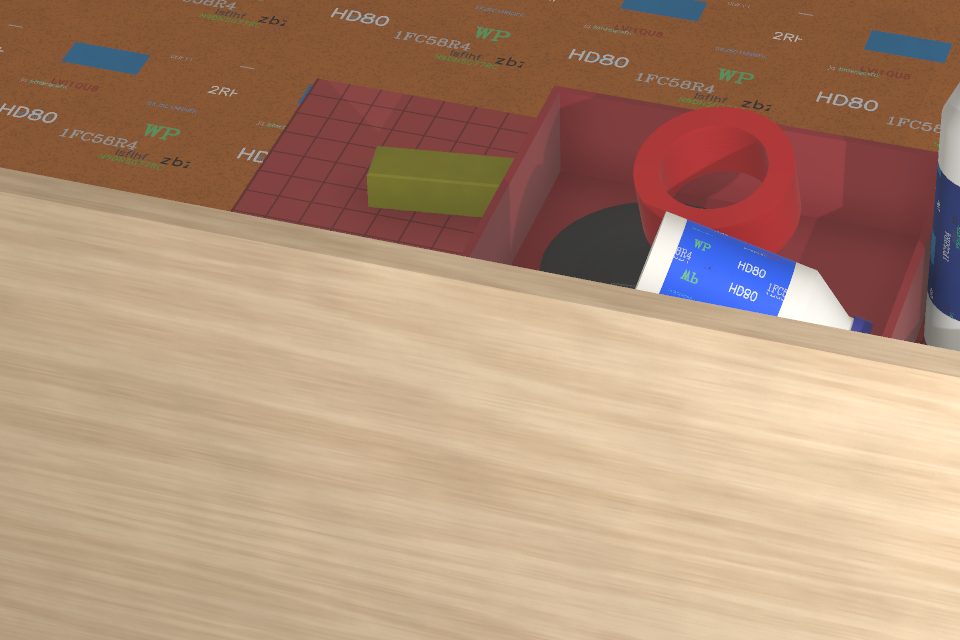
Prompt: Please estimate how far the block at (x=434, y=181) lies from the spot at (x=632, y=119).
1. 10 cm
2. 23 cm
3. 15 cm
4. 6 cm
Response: 3. 15 cm

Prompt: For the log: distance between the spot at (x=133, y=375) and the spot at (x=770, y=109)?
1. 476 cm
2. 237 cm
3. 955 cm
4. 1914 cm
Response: 2. 237 cm

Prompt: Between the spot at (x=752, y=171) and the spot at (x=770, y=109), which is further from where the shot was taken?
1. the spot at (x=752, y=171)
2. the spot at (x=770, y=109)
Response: 2. the spot at (x=770, y=109)

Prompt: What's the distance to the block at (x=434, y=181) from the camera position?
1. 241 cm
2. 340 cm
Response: 1. 241 cm

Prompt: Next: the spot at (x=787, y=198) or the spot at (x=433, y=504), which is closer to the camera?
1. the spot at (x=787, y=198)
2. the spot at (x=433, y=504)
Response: 2. the spot at (x=433, y=504)

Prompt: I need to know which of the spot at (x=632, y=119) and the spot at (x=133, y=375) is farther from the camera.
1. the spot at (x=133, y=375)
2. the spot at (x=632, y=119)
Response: 2. the spot at (x=632, y=119)

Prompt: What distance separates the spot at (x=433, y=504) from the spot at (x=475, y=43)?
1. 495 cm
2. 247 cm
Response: 2. 247 cm

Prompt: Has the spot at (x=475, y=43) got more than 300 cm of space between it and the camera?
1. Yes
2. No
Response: 1. Yes

